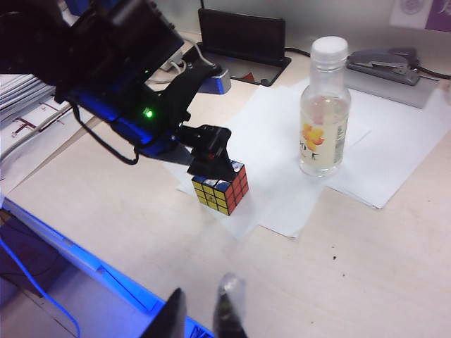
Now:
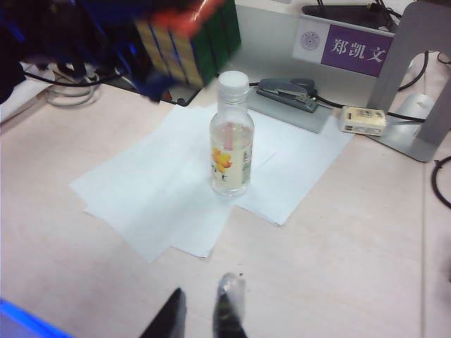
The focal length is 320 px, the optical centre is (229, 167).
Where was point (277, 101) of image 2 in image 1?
[372, 75]
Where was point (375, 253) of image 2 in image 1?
out of view
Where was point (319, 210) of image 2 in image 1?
[426, 193]
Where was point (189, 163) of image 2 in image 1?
[275, 143]
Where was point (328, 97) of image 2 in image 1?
[432, 68]
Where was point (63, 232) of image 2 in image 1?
[158, 207]
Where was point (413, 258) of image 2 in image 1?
out of view
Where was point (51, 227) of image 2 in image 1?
[148, 202]
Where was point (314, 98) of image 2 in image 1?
[416, 70]
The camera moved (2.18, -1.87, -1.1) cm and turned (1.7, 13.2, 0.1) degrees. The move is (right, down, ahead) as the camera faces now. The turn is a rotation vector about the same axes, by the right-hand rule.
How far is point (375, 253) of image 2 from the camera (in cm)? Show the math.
Same point in image 1: out of view, so can't triangulate
Estimated depth ≈ 46.4 cm
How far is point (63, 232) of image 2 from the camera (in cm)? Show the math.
Same point in image 1: (158, 207)
Lens distortion: small
Without the rotation = (158, 207) rotated by (-1.7, -13.2, -0.1) degrees = (74, 221)
Shift in x = 74 - 63 = 11 px
Pixels from centre = 74 - 229 = -155 px
Depth = (focal length * move right - pixels from centre * move ahead) / shift = (320 * 2.18 - (-155) * (-1.1)) / 11 = (697.6 - 170.5) / 11 = 527.1 / 11 = 47.9 cm
